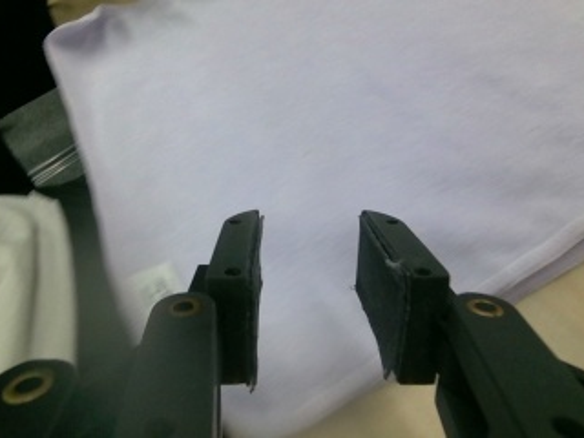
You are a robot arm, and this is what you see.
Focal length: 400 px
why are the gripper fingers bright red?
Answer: They're not red, they're black
depth from camera for the spot at pixel column 125, row 48
Write numbers in words.
Answer: twelve inches
Is the towel at column 398, row 110 or the spot at pixel column 307, row 292 the nearer one?
Answer: the spot at pixel column 307, row 292
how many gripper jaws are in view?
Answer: There are two gripper jaws in view.
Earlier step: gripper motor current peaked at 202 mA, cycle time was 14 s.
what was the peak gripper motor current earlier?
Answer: 202 mA
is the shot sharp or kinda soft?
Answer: Kinda soft and a bit grainy
